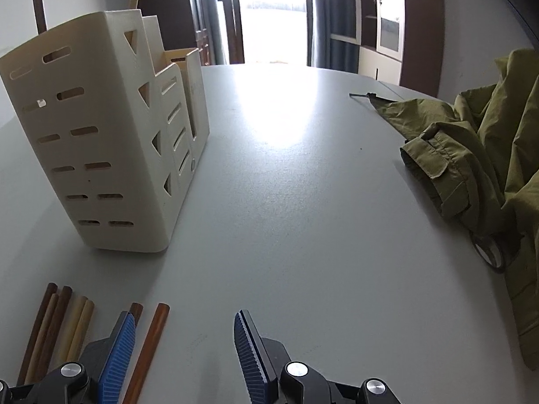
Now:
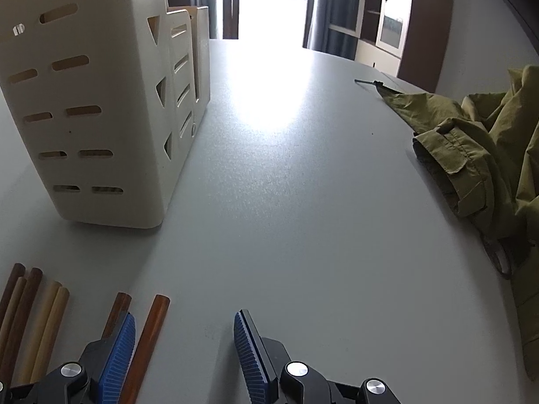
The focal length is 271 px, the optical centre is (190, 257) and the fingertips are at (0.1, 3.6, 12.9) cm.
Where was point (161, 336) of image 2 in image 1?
[162, 340]
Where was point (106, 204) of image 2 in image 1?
[121, 235]
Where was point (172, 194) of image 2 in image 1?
[176, 223]
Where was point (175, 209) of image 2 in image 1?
[180, 234]
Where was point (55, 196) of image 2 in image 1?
[80, 228]
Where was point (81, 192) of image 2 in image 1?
[100, 226]
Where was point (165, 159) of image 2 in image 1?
[166, 196]
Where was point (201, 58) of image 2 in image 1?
[195, 99]
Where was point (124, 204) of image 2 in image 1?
[135, 234]
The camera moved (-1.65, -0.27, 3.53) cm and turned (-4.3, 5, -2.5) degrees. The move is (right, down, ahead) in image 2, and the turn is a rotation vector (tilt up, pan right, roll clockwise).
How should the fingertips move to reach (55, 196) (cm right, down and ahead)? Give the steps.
In image 1: (80, 228)
Lens distortion: too large to triangulate
Depth by eye ≈ 14.5 cm
Right of the camera ≈ -8.1 cm
Down from the camera ≈ -3.6 cm
Offset = (right, down, depth) - fingertips = (-8.1, -3.6, 14.5) - (0.1, 3.6, 12.9) = (-8.2, -7.2, 1.6) cm
Would the fingertips close on that exact spot? no
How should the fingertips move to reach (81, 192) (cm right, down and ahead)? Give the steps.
In image 1: (100, 226)
Lens distortion: small
Corrected for the turn = (100, 226) rotated by (4.3, -5, 2.5) degrees = (74, 199)
Parallax in x = 74 - 81 = -7 px, too small to triangulate
Depth by eye ≈ 13.9 cm
Right of the camera ≈ -6.1 cm
Down from the camera ≈ -3.6 cm
Offset = (right, down, depth) - fingertips = (-6.1, -3.6, 13.9) - (0.1, 3.6, 12.9) = (-6.2, -7.2, 1.0) cm
Would the fingertips close on that exact spot? no
